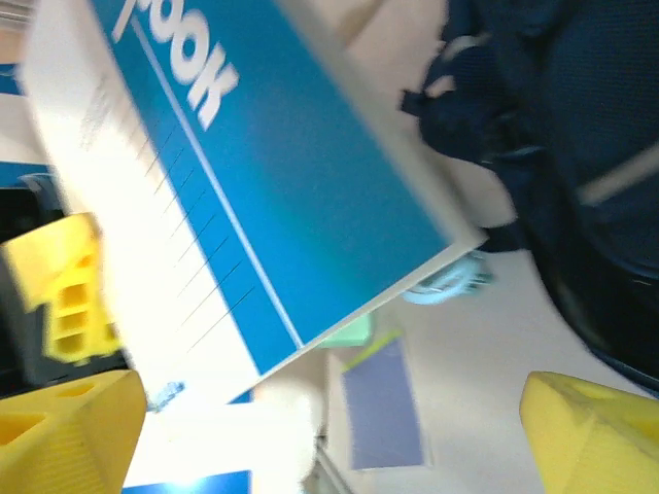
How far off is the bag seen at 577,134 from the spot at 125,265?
Looks like 8.6 inches.

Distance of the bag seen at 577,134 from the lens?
Approximately 8.0 inches.

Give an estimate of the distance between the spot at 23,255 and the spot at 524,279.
About 12.2 inches apart.

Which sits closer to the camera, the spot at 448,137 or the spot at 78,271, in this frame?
The nearer one is the spot at 78,271.

